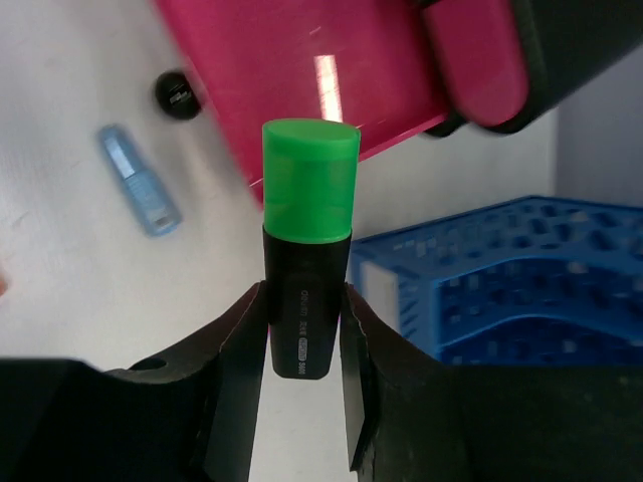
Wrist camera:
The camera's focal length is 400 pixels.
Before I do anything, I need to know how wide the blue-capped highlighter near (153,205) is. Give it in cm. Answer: 2.4 cm
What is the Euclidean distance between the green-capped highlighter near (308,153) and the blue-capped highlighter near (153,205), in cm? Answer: 22.9 cm
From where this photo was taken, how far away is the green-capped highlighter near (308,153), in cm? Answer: 10.0 cm
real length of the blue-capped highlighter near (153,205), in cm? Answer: 8.6 cm
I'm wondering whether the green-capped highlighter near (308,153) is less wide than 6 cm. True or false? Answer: True
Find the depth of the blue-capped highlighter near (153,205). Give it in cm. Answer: 29.3 cm
